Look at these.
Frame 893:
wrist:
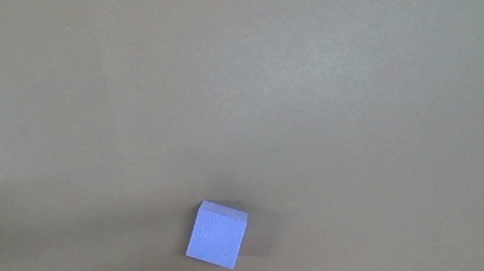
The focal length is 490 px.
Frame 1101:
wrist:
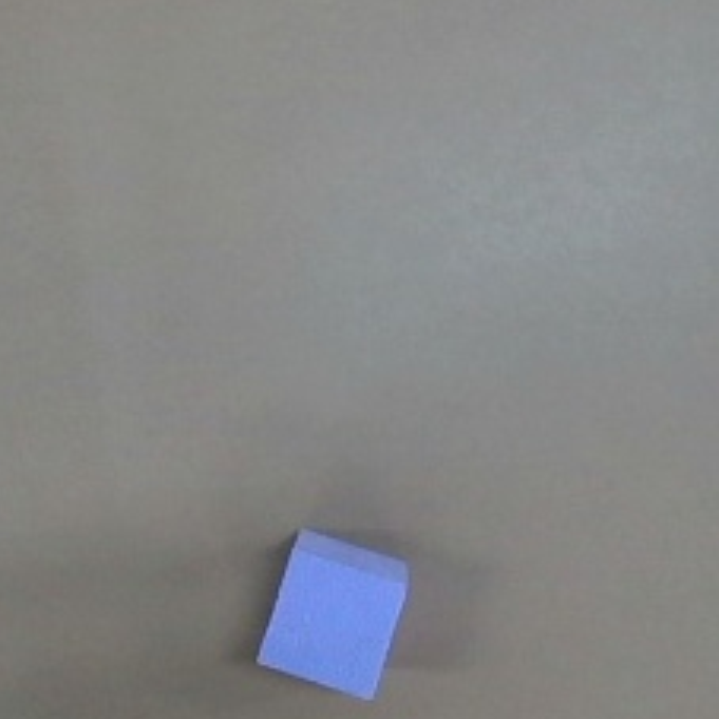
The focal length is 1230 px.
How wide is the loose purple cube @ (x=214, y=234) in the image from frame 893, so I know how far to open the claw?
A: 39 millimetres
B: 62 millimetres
B

